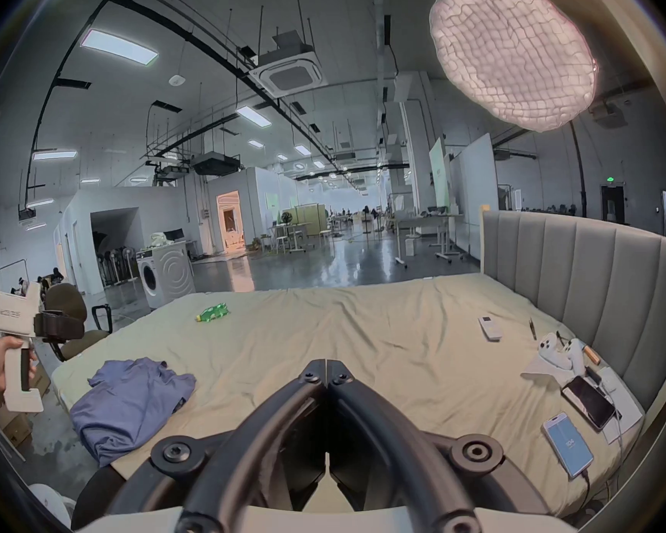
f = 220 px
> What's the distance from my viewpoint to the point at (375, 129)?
roughly 685.7 centimetres
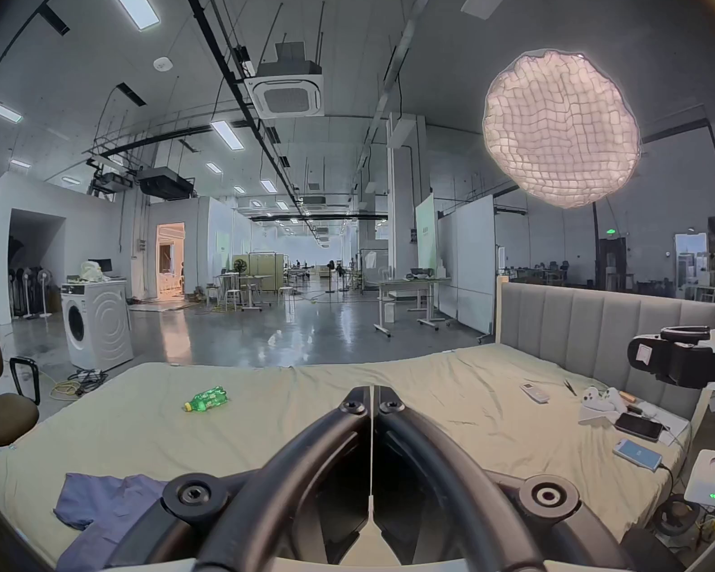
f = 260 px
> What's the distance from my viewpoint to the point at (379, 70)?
roughly 414.3 centimetres
